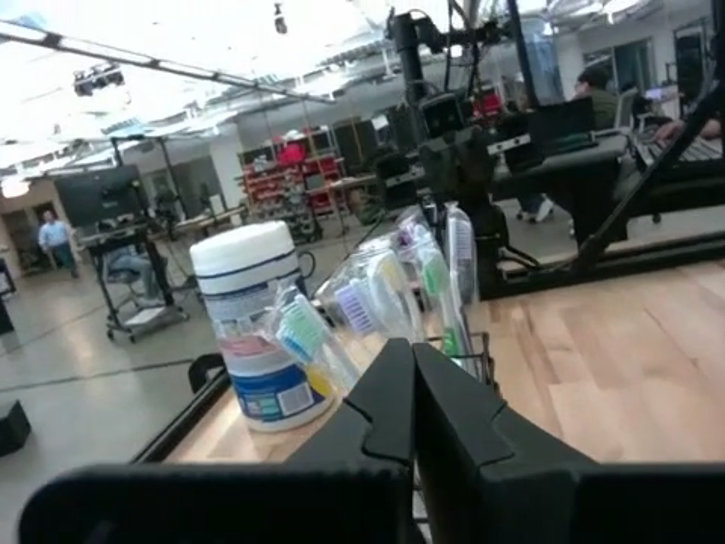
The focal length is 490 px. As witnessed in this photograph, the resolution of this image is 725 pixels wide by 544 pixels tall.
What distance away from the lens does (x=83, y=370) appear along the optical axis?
10.699 ft

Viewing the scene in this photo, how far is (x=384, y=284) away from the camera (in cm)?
27.8

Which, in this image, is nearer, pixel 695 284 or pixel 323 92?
pixel 695 284

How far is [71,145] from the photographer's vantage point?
15.481ft

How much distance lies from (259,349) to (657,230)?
66.3cm

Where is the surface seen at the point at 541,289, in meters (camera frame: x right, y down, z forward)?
(0.266, 0.026, 0.725)

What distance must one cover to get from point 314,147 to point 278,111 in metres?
0.520

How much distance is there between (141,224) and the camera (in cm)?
361.6

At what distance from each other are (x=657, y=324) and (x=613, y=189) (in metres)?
0.495

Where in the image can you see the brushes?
(399, 287)

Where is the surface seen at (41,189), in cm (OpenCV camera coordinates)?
(-315.8, -80.9, 480.0)

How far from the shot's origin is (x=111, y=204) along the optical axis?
3.520 meters

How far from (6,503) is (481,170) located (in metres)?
2.303

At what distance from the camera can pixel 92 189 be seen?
347.0 cm

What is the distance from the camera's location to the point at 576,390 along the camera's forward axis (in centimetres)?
45.8

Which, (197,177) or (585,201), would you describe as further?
(197,177)

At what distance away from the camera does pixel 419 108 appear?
582 mm
